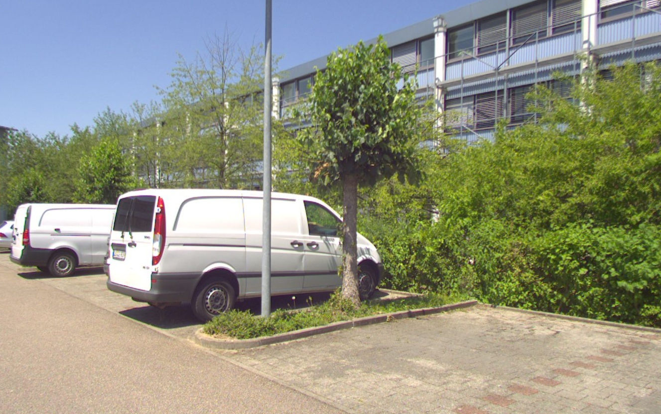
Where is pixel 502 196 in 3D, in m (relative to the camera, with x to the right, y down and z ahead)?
(3.66, -0.22, 11.31)

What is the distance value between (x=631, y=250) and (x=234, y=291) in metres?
5.45

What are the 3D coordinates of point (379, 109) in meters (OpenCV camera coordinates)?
(0.65, -1.30, 7.04)

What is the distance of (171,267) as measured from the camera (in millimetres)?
6344

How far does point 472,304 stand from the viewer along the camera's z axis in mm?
8439

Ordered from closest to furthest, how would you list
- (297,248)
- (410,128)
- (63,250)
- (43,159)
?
(410,128), (297,248), (63,250), (43,159)

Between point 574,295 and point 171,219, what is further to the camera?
point 574,295

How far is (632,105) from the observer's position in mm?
8671

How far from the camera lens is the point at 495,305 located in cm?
861

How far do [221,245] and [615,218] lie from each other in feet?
19.5

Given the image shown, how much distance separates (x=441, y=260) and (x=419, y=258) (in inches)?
18.0

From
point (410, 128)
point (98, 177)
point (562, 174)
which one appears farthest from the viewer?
point (98, 177)

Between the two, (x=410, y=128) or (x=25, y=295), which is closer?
(x=410, y=128)

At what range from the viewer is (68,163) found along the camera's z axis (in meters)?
32.7

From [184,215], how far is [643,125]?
699 cm

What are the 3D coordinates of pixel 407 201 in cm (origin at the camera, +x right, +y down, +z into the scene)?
(209, -15, 1420)

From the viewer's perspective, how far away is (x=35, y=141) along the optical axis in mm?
39513

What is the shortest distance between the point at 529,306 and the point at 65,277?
10.5 m

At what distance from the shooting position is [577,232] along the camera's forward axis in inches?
315

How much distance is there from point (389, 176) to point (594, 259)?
11.0 ft

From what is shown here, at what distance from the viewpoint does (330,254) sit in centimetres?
842

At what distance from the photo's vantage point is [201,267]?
21.7ft

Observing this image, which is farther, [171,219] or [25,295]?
[25,295]
